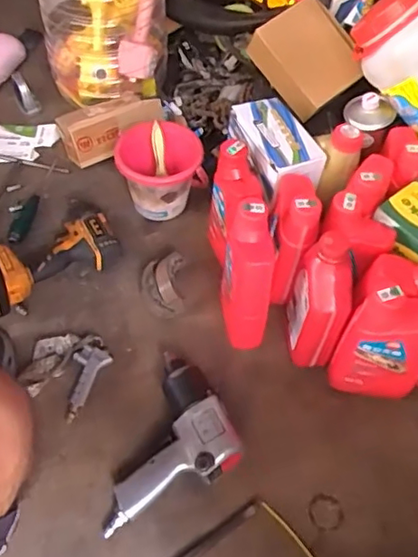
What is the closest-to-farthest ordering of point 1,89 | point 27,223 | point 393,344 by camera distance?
point 393,344
point 27,223
point 1,89

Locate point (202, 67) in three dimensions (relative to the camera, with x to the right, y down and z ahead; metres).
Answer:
(-0.015, -0.478, 1.235)

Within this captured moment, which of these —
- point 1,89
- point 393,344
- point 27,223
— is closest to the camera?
point 393,344

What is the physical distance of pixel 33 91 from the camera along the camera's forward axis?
124.0cm

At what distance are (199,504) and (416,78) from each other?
2.246ft

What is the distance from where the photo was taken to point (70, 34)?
1079 mm

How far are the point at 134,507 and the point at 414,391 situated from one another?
17.59 inches

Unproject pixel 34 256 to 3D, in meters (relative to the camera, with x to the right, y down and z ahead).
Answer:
(-0.305, -0.039, 0.980)

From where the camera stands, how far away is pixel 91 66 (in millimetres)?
1093

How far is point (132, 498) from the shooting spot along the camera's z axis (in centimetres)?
74.9

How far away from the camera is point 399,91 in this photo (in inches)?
33.90

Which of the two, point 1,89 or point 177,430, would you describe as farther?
point 1,89

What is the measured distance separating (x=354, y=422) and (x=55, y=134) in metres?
0.80

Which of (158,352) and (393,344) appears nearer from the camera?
(393,344)

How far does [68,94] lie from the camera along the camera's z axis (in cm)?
121.1

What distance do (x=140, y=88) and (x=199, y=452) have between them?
776 millimetres

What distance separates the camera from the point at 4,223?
102.3 centimetres

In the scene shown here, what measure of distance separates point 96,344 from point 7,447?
1.713 feet

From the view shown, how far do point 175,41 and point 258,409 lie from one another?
0.91 meters

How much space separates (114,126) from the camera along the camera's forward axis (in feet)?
3.47

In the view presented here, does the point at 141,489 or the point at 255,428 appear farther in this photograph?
the point at 255,428

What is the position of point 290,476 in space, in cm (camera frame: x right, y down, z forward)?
(11.4, 27.4, 81.1)

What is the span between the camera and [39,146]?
3.771ft
